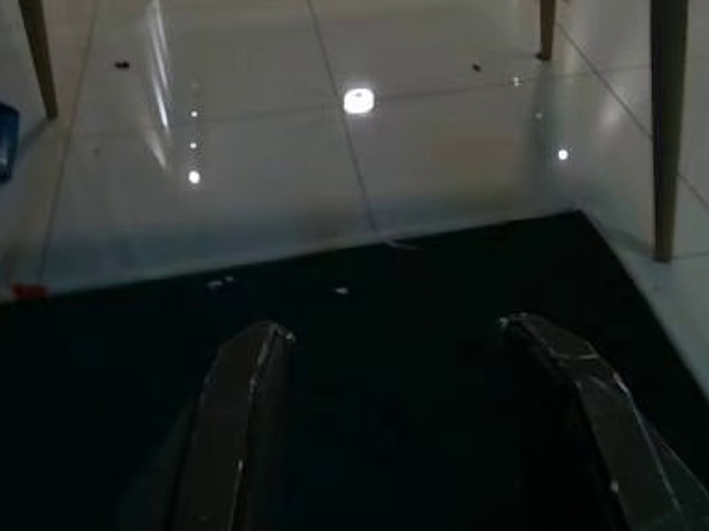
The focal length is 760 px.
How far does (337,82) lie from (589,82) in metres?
0.514

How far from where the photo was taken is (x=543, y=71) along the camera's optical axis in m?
1.581

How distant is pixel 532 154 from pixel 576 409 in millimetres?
1353

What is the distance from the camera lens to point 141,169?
55.53 inches

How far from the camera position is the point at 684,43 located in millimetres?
980

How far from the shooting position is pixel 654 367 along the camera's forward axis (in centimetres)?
103.4

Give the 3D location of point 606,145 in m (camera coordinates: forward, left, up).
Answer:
(1.394, -0.460, 0.221)

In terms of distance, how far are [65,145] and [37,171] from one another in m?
0.086

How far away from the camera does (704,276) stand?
1157 mm

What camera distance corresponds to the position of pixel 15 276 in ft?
4.012

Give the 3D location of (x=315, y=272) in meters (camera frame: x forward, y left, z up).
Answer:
(1.189, 0.061, -0.011)

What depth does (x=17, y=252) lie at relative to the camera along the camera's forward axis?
1263 mm

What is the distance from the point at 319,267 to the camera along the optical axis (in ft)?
3.934

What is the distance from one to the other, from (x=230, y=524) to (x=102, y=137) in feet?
4.985

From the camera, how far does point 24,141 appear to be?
1491mm

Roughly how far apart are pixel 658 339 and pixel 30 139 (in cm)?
120.2

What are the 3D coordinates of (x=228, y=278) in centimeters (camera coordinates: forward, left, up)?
(119.0, 19.7, -1.9)
